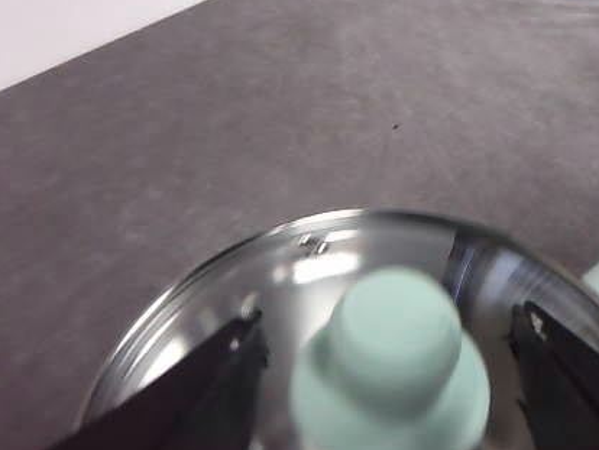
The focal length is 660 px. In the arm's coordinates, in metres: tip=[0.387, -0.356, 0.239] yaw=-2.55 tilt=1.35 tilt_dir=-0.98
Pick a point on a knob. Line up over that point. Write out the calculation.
Knob: pixel (395, 378)
Going straight down, the gripper lands at: (392, 377)
Error right in the image ≈ 0.000 m
Error up in the image ≈ 0.000 m
Image right, in the arm's axes = (cos(yaw), sin(yaw)) = (cos(-2.55), sin(-2.55)) = (-0.830, -0.558)
Image up, in the arm's axes = (-sin(yaw), cos(yaw)) = (0.558, -0.830)
Move = error right × image right + error up × image up = 0.000 × (-0.830, -0.558) + 0.000 × (0.558, -0.830) = (0.000, 0.000) m
Target = tip + move = (0.387, -0.356) + (0.000, 0.000) = (0.387, -0.356) m
Length of the move = √(0.000² + 0.000²) = 0.000 m
Already lined up (within 0.02 m)? 0.000 < 0.02, so yes
